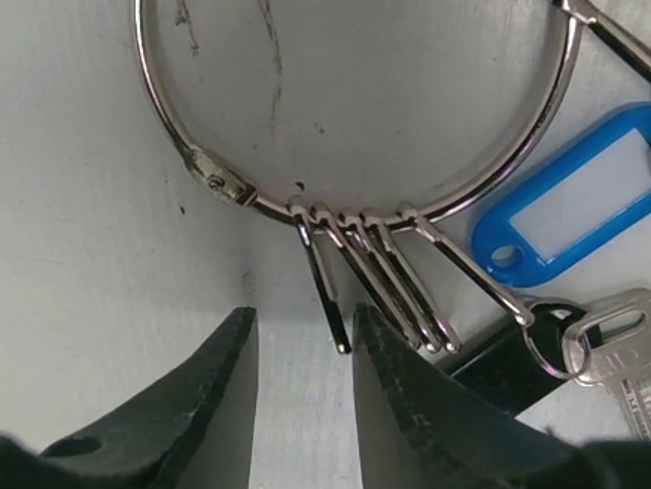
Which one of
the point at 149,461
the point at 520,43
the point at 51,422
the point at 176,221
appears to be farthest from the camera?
the point at 51,422

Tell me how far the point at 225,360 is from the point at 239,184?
4.6cm

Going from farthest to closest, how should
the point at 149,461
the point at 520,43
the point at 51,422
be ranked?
the point at 51,422, the point at 520,43, the point at 149,461

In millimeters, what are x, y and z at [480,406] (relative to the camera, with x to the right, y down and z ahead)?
(21, 22, 89)

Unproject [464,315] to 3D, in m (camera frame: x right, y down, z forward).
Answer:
(0.032, 0.016, 0.150)

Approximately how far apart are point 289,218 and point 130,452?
3.11 inches

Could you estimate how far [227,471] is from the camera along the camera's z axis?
90 millimetres

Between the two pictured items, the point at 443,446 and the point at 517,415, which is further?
the point at 517,415

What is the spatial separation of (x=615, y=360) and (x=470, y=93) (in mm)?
73

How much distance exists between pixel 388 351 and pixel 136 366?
8.4 cm

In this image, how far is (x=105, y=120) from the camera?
0.448ft

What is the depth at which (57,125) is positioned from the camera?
0.453 ft

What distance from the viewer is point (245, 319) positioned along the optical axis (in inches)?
5.17

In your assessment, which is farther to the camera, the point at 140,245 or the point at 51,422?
the point at 51,422

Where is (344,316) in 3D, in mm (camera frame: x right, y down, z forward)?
(4, 17, 154)

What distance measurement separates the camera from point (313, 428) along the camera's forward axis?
171 mm

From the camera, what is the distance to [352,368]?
156 mm

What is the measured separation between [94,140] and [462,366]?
3.88 inches

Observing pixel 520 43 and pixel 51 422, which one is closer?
pixel 520 43

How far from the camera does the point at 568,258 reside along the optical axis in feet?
0.453

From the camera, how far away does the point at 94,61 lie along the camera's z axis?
131 millimetres

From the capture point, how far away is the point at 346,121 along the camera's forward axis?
0.131m

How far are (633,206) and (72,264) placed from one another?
0.418ft
